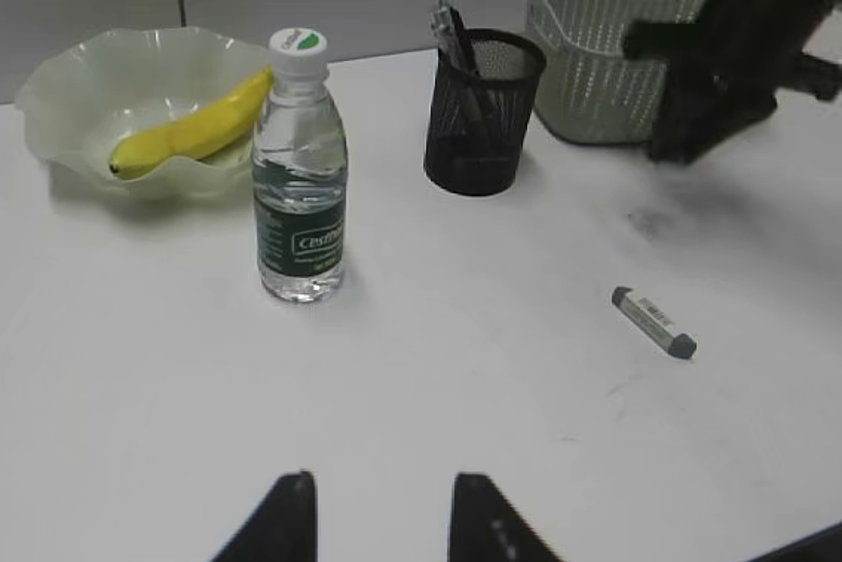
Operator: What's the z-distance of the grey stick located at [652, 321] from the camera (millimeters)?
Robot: I'd say 488 mm.
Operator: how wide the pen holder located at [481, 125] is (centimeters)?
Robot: It's about 7.3 cm across.
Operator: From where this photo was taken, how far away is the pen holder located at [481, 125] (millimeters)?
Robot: The camera is 546 mm from the pen holder located at [481, 125].
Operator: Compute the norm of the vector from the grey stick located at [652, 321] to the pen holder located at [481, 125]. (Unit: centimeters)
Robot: That's roughly 18.9 cm.
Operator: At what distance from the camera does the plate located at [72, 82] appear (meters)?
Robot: 0.592 m, roughly.
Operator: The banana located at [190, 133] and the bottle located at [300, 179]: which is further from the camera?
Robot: I think the banana.
